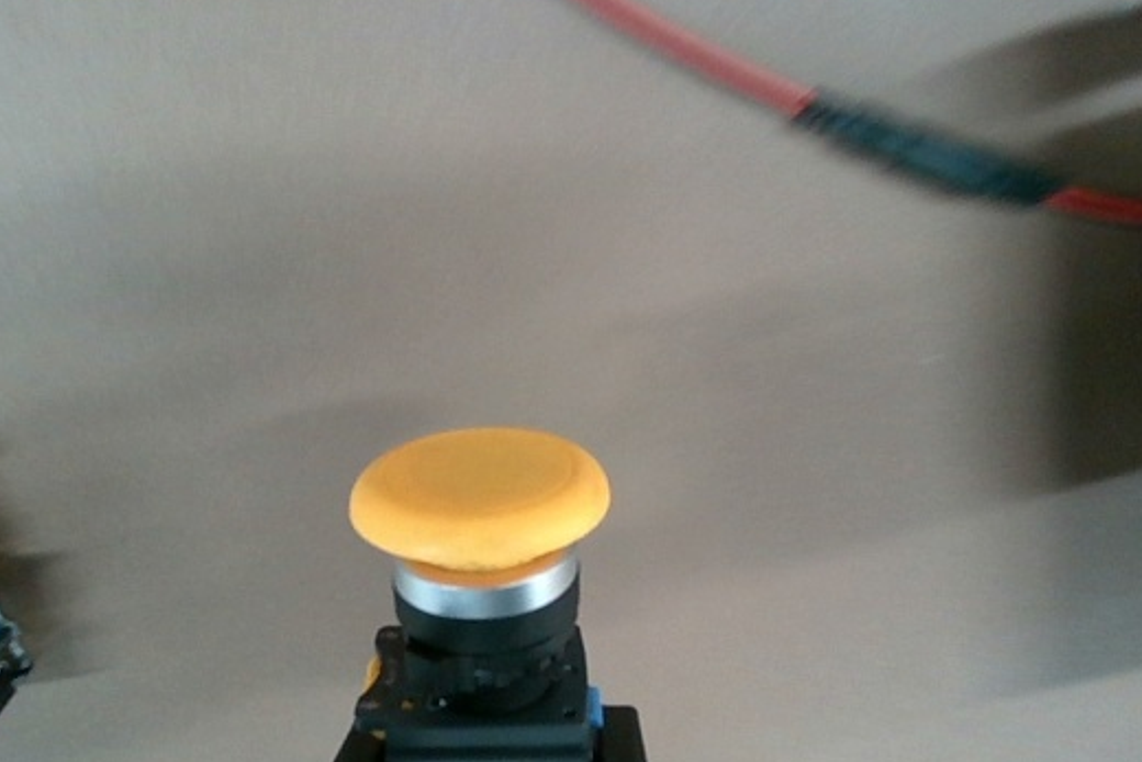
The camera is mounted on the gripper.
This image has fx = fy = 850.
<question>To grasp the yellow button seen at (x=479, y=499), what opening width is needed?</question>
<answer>0.038 m</answer>
